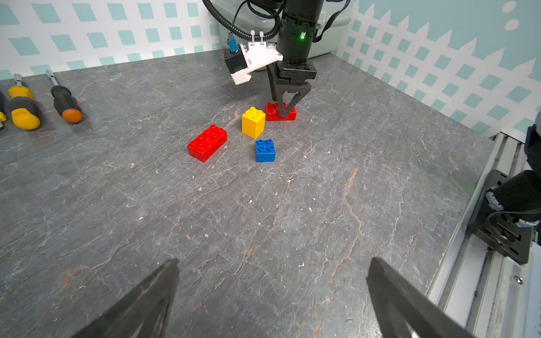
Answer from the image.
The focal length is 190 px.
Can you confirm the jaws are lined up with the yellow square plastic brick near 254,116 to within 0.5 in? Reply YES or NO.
NO
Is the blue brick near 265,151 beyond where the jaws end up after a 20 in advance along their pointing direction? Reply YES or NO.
NO
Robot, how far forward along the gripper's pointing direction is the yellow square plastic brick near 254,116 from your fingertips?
10.6 in
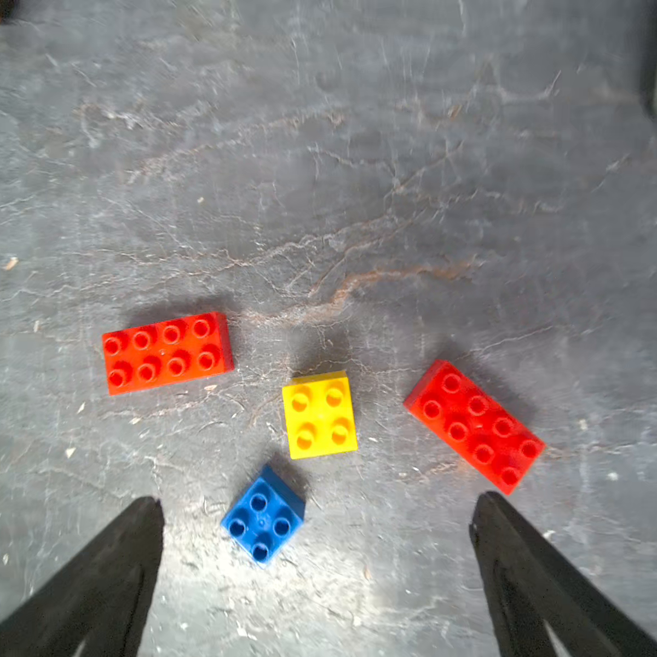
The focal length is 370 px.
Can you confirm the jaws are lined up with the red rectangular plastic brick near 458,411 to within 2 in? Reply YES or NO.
NO
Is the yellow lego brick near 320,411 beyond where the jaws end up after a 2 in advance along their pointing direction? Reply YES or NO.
YES
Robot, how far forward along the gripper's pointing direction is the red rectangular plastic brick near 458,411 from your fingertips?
3.5 in
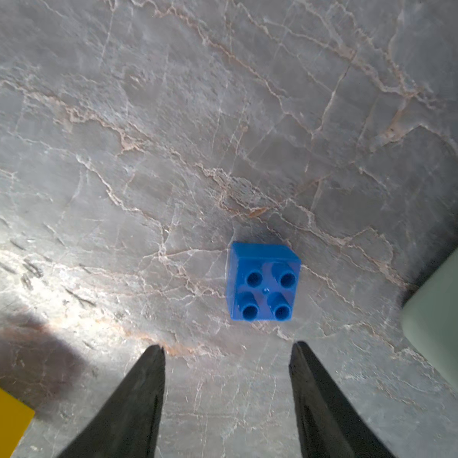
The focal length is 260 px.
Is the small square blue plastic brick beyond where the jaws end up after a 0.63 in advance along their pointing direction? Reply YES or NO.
YES
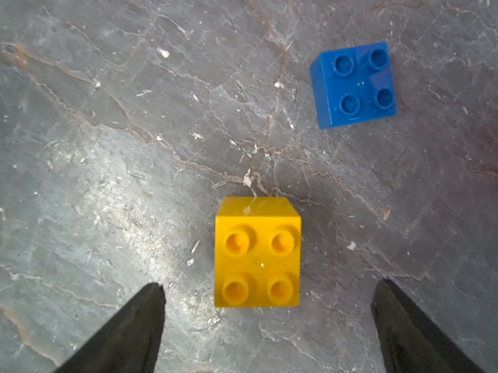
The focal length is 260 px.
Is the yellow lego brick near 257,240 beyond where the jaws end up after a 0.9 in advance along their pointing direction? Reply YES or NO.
NO
